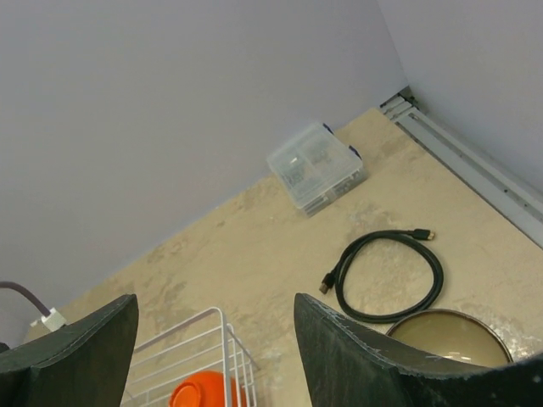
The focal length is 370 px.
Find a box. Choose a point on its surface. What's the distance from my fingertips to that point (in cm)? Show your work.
Where the fingertips would meet: pixel (212, 299), depth ≈ 14.6 cm
Box: pixel (315, 165), depth ≈ 69.5 cm
Ahead = object depth - fingertip depth = 69.5 - 14.6 = 54.9 cm
Right of the fingertips ≈ 18.4 cm
Down from the fingertips ≈ -11.6 cm
Distance = sqrt(ahead^2 + right^2 + down^2) = sqrt(54.9^2 + 18.4^2 + (-11.6)^2) = 59.1 cm
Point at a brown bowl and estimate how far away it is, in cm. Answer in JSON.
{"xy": [450, 337], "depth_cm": 36.8}
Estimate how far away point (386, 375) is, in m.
0.07
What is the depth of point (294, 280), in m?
0.59
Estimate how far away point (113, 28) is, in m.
0.65
